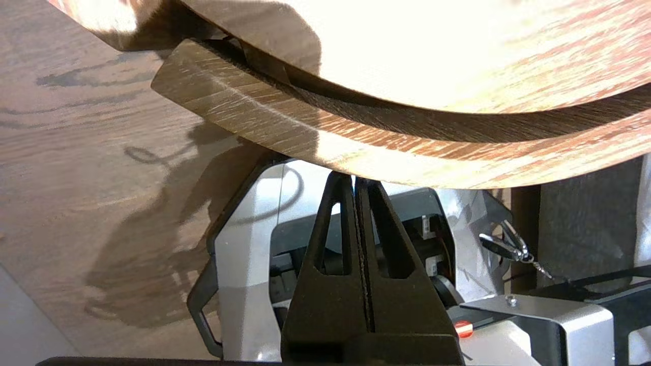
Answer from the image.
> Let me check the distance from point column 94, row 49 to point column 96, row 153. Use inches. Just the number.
9.0
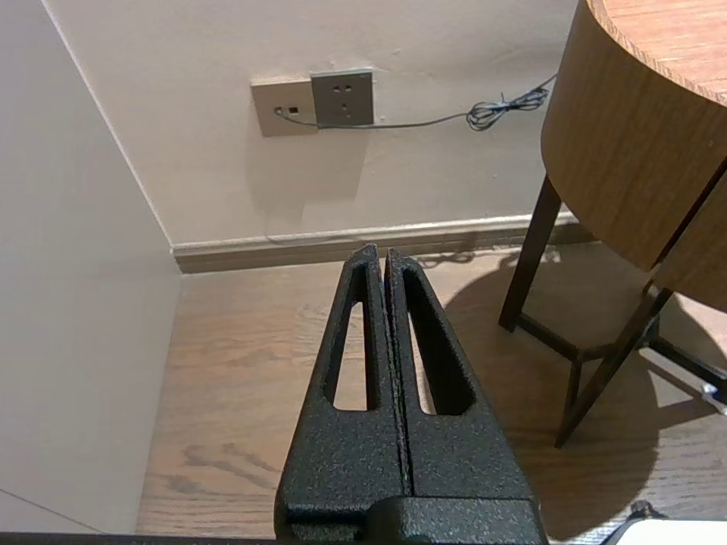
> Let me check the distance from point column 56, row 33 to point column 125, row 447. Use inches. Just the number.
21.1
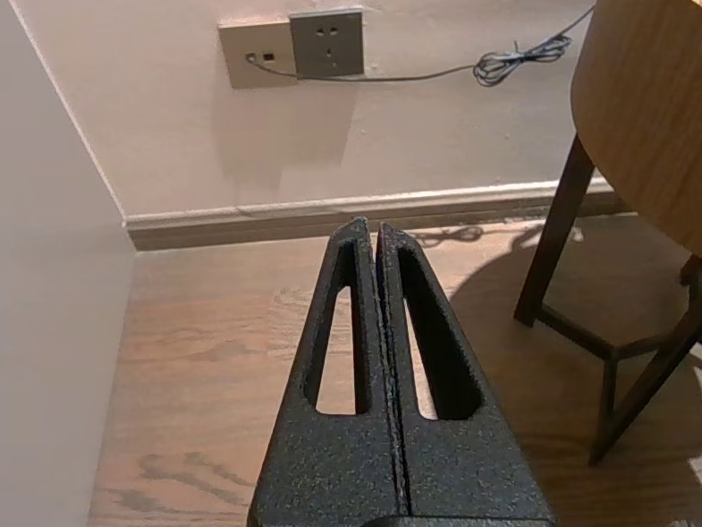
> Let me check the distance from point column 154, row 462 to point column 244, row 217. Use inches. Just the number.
14.9
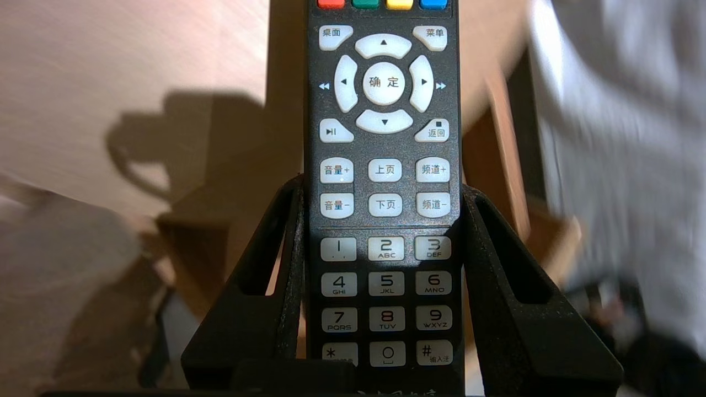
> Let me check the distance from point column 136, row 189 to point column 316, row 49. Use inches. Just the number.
6.0
